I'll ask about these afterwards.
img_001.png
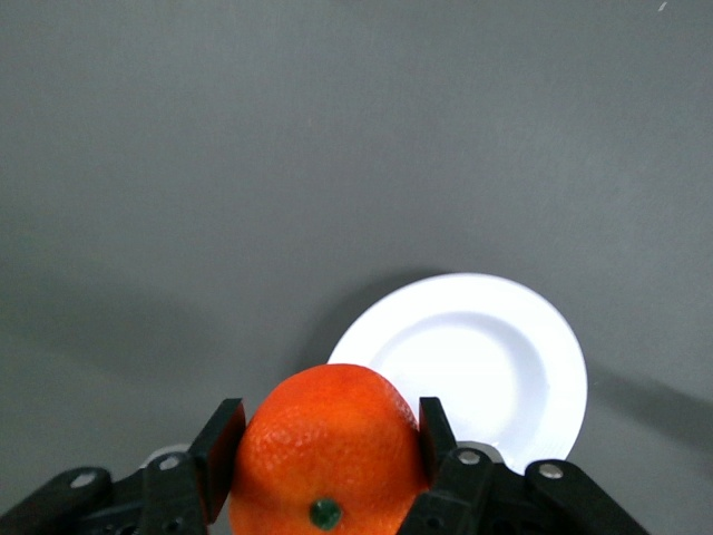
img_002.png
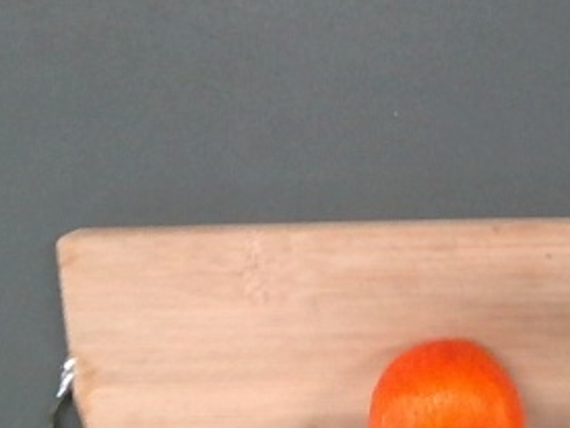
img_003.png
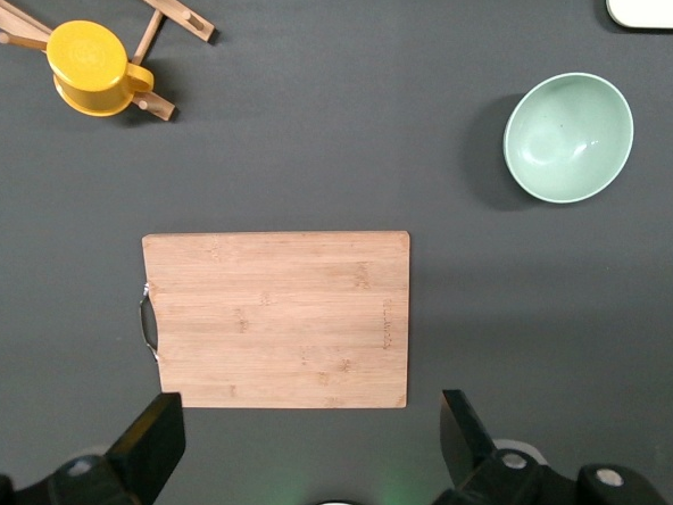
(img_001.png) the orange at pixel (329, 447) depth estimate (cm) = 12.3
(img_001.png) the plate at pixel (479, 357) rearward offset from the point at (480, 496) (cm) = 26.0
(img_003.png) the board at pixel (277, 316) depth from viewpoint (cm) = 56.4
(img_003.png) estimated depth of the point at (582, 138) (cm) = 49.6
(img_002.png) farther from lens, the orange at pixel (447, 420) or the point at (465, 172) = point at (465, 172)
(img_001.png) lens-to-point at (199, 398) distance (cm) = 35.2
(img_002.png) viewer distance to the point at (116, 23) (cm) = 37.7
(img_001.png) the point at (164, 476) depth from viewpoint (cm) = 10.6
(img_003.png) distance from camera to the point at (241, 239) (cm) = 54.3
